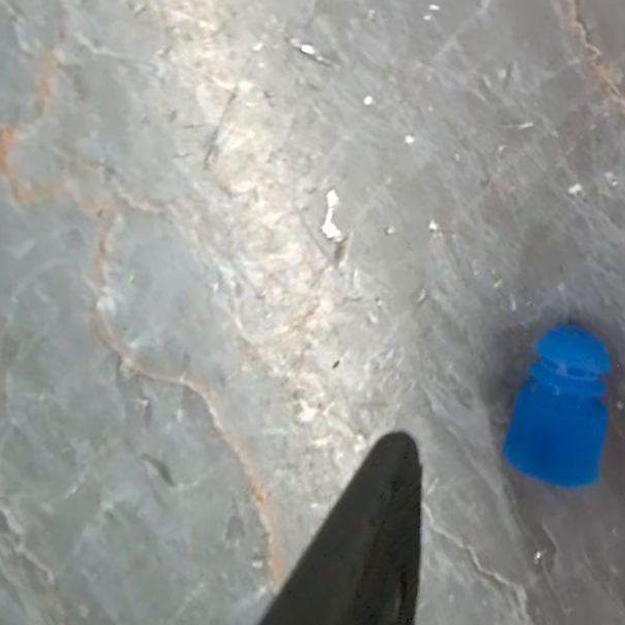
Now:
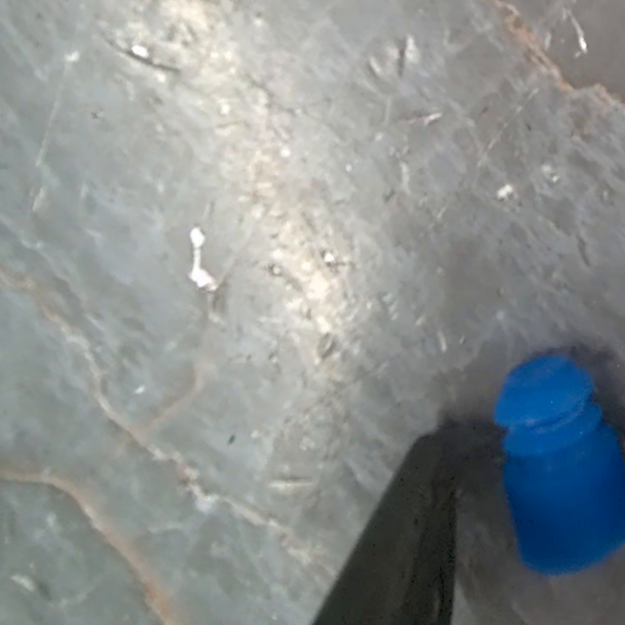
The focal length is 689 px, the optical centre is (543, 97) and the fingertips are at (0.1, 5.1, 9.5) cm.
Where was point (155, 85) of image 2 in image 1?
[316, 76]
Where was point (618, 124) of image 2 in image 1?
out of view
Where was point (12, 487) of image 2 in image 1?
[154, 384]
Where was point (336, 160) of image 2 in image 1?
[448, 150]
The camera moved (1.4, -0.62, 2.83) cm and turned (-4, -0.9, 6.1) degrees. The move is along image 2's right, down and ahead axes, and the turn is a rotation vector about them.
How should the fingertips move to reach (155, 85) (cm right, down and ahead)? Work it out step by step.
Same point in image 1: (316, 76)
Lens distortion: small
Corrected for the turn = (316, 76) rotated by (4, 0.9, -6.1) degrees = (324, 52)
Parallax in x = 324 - 155 = 169 px
Pixels from centre = 324 - 543 = -219 px
Depth = (focal length · move right - pixels from centre · move ahead) / parallax = (689 · 1.4 - (-219) · 2.83) / 169 = (964.6 - (-619.77)) / 169 = 1584.37 / 169 = 9.4 cm
Right of the camera = (x - centre x) · depth / focal length = (155 - 543) · 9.4 / 689 = -5.3 cm
Down from the camera = (y - centre y) · depth / focal length = (85 - 97) · 9.4 / 689 = -0.2 cm
Offset = (right, down, depth) - fingertips = (-5.3, -0.2, 9.4) - (0.1, 5.1, 9.5) = (-5.4, -5.3, -0.1) cm
Between the fingers? no
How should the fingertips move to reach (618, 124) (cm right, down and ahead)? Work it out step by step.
Same point in image 1: out of view, so can't triangulate
Estimated depth ≈ 9.4 cm
Right of the camera = (x - centre x) · depth / focal length = (618 - 543) · 9.4 / 689 = 1.0 cm
Down from the camera = (y - centre y) · depth / focal length = (124 - 97) · 9.4 / 689 = 0.4 cm
Offset = (right, down, depth) - fingertips = (1.0, 0.4, 9.4) - (0.1, 5.1, 9.5) = (0.9, -4.7, -0.1) cm
Between the fingers? no
